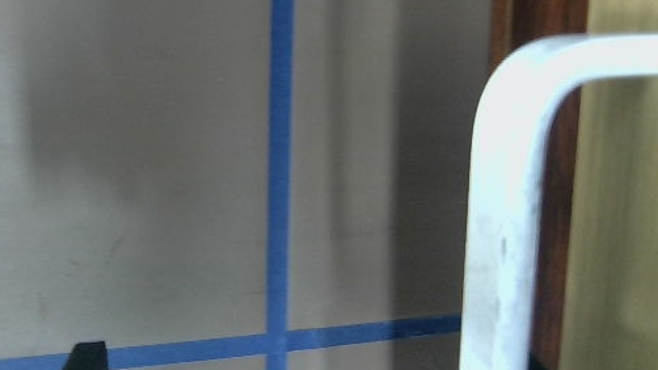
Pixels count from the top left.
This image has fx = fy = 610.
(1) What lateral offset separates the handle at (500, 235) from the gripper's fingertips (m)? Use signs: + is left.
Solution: -0.045
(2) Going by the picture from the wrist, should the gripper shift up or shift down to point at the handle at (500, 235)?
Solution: up
